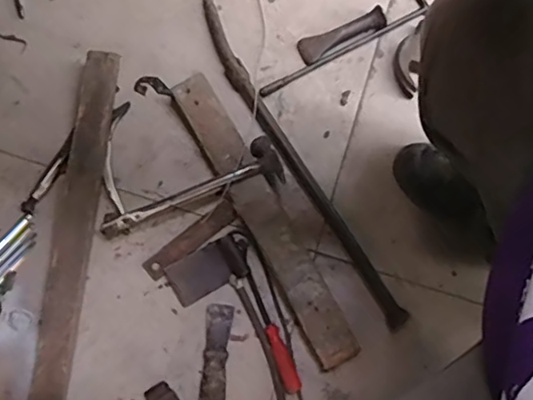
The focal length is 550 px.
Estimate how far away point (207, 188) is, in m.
0.77
